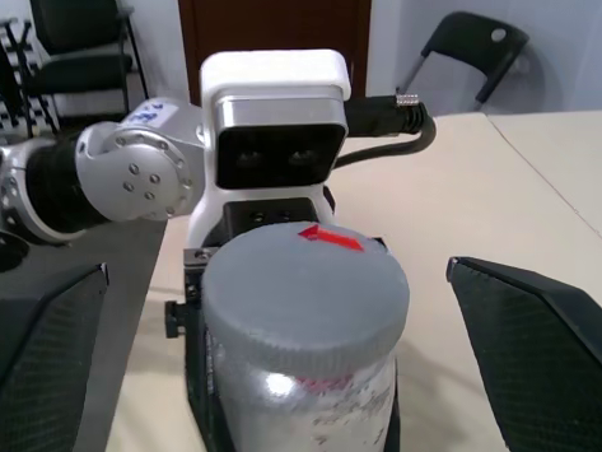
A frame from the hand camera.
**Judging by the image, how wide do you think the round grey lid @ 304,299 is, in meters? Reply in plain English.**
The span of the round grey lid @ 304,299 from edge to edge is 0.046 meters.

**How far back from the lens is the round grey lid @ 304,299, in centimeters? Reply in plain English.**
From the viewpoint of this photo, the round grey lid @ 304,299 is 11.3 centimeters away.

